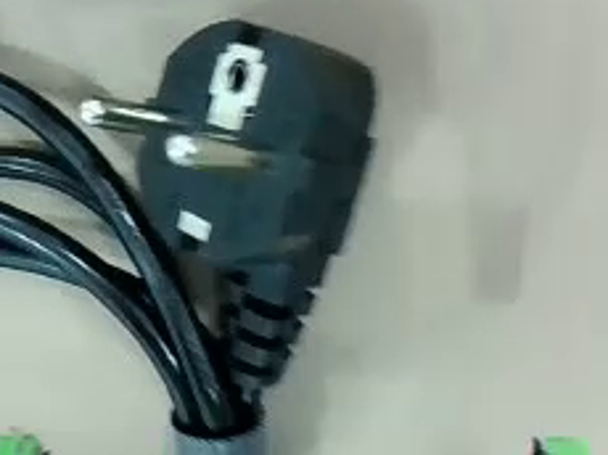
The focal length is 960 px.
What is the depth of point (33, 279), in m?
0.187
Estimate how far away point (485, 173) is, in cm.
16.5
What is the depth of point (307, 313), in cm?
16.5
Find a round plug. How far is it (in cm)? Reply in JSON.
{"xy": [257, 123], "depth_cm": 13.8}
